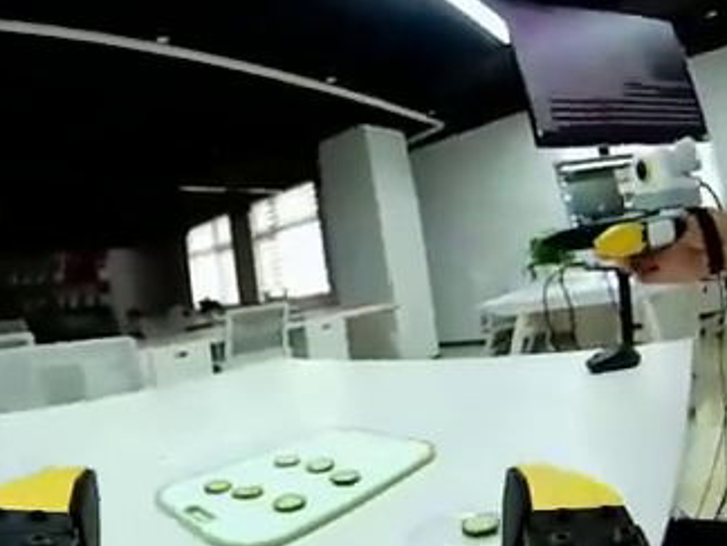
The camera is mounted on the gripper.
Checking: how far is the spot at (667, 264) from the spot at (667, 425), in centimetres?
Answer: 17.3 centimetres
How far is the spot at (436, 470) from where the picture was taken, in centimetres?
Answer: 46.9 centimetres
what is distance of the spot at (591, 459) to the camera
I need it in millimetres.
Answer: 404 millimetres
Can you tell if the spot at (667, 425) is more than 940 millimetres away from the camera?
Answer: No
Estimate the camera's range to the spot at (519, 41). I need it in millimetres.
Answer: 926 millimetres
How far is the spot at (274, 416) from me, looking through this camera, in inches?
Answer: 30.3 inches
